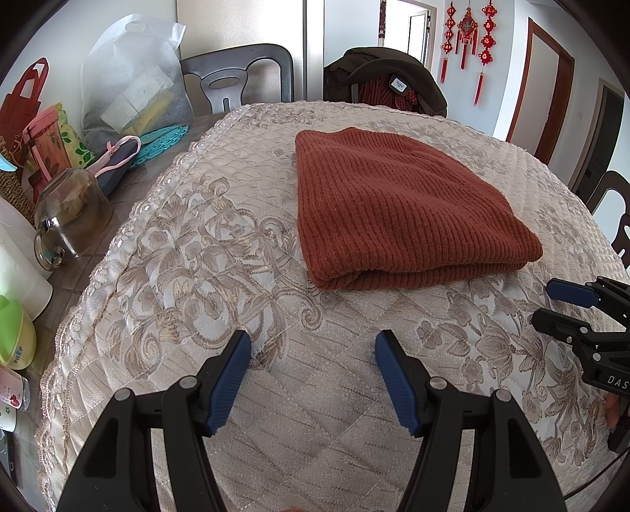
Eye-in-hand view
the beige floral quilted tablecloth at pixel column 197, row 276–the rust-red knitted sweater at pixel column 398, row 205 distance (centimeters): 13.7
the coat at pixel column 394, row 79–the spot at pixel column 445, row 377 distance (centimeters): 118.8
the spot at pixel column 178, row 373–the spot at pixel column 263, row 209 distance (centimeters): 14.2
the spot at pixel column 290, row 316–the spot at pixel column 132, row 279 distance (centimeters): 12.6
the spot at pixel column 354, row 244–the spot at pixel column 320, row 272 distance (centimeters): 2.4
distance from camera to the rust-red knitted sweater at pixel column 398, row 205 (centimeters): 13.5
